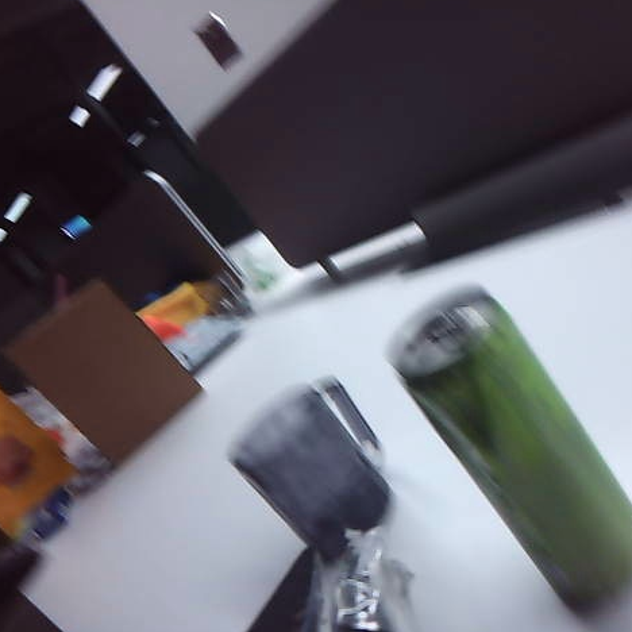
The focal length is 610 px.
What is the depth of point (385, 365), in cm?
64.1
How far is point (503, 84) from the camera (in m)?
0.72
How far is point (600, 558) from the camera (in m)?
0.28
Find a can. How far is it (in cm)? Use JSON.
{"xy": [465, 362], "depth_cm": 24.9}
